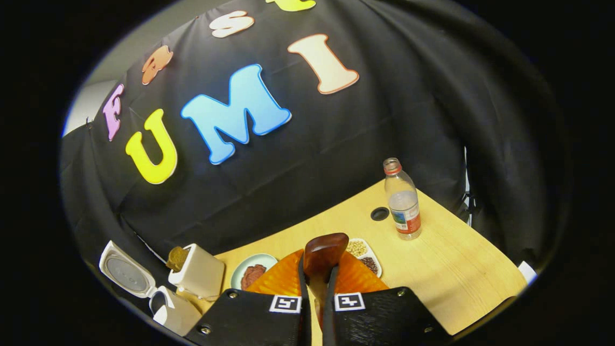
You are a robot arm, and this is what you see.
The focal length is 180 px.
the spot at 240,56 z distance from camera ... 0.469 m.
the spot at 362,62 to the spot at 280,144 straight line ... 0.468 m.
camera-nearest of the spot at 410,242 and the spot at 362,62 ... The spot at 410,242.
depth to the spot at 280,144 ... 0.581 m.
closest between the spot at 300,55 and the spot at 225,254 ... The spot at 300,55.
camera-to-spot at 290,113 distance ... 0.555 m.
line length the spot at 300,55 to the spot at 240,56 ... 0.225 m.
